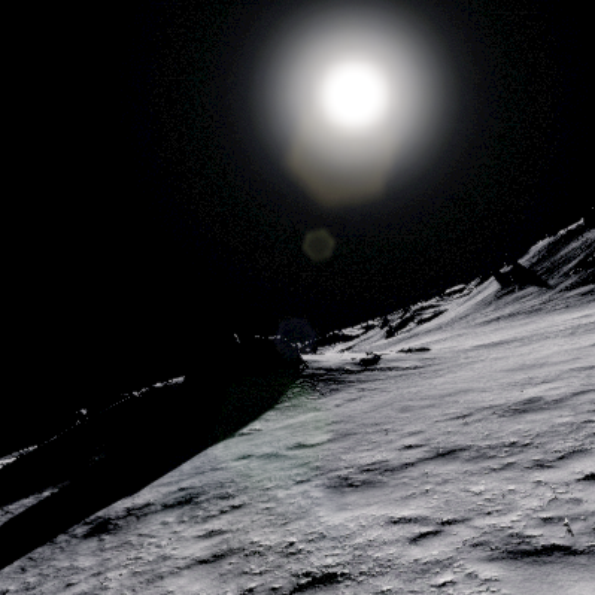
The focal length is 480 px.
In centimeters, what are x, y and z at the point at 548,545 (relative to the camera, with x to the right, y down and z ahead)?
(242, 239, 459)

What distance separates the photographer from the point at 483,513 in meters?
5.68

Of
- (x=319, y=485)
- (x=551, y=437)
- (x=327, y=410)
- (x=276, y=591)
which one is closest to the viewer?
(x=276, y=591)

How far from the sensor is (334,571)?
17.5ft

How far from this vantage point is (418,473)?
7825mm

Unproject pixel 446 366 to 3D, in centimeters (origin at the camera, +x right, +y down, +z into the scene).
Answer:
(649, 302, 2058)

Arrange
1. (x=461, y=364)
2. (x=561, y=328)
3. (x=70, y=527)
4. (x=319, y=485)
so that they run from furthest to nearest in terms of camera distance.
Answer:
(x=561, y=328), (x=461, y=364), (x=70, y=527), (x=319, y=485)

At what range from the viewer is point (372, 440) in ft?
36.3

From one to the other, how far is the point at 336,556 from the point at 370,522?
87cm

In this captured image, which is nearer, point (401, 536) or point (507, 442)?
point (401, 536)

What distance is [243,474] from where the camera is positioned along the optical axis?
1128cm

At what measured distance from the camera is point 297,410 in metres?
18.5

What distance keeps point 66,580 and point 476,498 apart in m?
6.74

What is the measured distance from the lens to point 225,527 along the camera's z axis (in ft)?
26.7

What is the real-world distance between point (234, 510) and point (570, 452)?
571cm

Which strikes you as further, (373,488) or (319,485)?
(319,485)

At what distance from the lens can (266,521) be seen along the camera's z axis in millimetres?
7752

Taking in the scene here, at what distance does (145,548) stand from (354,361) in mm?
19870

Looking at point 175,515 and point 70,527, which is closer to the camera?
point 175,515

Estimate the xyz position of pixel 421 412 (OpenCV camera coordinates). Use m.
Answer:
(3.28, 3.06, 12.56)

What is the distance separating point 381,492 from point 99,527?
23.0 ft

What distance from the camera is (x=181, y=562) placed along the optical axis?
7133 mm

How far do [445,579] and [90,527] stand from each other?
9392mm
